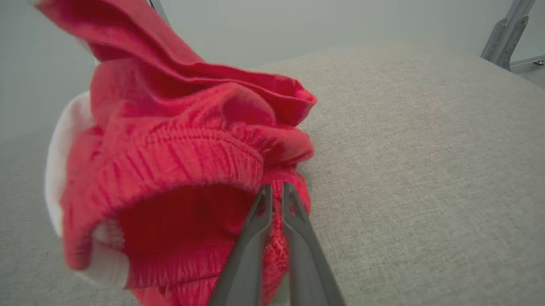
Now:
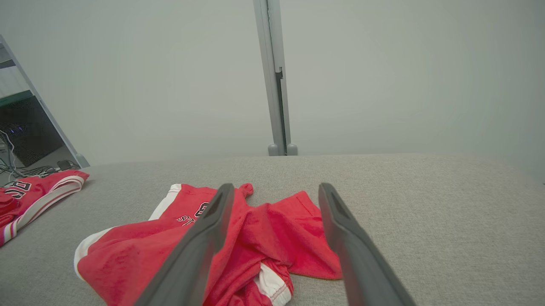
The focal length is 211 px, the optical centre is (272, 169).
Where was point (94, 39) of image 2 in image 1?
out of view
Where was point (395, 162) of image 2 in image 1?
[304, 59]
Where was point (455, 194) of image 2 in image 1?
[375, 78]
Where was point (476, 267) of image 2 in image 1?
[409, 163]
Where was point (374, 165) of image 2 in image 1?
[277, 68]
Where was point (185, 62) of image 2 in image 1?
out of view
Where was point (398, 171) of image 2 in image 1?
[306, 69]
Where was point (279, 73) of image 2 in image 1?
out of view
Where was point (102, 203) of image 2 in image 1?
out of view
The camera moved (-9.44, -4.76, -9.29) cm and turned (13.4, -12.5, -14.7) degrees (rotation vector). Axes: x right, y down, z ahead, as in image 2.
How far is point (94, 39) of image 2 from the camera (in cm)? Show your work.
Match in image 1: out of view, so can't triangulate
Estimated depth ≈ 68.8 cm
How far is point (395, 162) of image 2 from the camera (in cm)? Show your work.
Match in image 1: (304, 59)
Lens distortion: small
Corrected for the turn = (304, 59) rotated by (-13.4, 12.5, 14.7) degrees = (369, 127)
Shift in y = 127 - 162 = -35 px
Pixels from centre = 127 - 169 = -42 px
Depth = (focal length * move down - pixels from centre * move ahead) / shift = (211 * (-4.76) - (-42) * (-9.29)) / (-35) = (-1004.36 - 390.18) / (-35) = -1394.54 / (-35) = 39.8 cm
